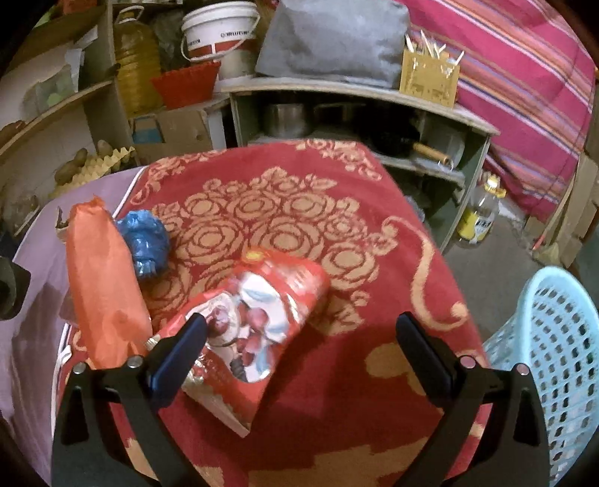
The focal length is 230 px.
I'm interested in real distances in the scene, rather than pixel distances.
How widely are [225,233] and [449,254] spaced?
0.928 meters

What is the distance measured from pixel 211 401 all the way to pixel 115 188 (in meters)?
0.331

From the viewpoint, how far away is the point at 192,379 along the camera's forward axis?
0.092 m

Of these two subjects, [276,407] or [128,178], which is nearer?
[276,407]

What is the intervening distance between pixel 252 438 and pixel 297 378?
0.044 metres

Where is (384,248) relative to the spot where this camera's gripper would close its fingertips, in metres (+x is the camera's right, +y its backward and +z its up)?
(0.065, -0.045, 0.034)

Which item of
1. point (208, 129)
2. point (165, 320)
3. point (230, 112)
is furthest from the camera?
point (230, 112)

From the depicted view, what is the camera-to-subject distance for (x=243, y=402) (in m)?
0.091

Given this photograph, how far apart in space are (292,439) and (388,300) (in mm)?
105

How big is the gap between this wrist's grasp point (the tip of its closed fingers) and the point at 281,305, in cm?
2.2

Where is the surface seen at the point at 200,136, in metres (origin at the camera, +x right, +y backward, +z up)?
(-0.258, -0.507, 0.282)

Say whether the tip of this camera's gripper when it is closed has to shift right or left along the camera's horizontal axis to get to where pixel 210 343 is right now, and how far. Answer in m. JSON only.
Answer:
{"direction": "left", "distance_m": 0.046}

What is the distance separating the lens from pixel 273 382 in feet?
0.367

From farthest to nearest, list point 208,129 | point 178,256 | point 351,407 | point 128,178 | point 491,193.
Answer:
point 491,193
point 208,129
point 128,178
point 178,256
point 351,407

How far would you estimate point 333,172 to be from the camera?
257 millimetres

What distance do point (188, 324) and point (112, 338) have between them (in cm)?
8.1

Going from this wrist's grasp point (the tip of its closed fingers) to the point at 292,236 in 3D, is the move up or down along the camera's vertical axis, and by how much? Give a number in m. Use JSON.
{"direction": "up", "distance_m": 0.044}

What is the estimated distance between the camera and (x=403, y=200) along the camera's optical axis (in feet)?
0.731

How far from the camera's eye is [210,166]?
275mm

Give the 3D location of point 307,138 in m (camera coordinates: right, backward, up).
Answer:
(0.023, -0.698, 0.349)

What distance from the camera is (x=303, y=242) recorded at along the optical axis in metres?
0.183

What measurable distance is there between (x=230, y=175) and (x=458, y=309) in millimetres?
268

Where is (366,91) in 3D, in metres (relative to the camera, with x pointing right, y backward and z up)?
(0.161, -0.456, 0.375)

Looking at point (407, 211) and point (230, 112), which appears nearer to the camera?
point (407, 211)

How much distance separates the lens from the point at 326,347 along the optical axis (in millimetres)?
126

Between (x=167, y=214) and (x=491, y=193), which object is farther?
(x=491, y=193)

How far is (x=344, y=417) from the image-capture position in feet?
0.316
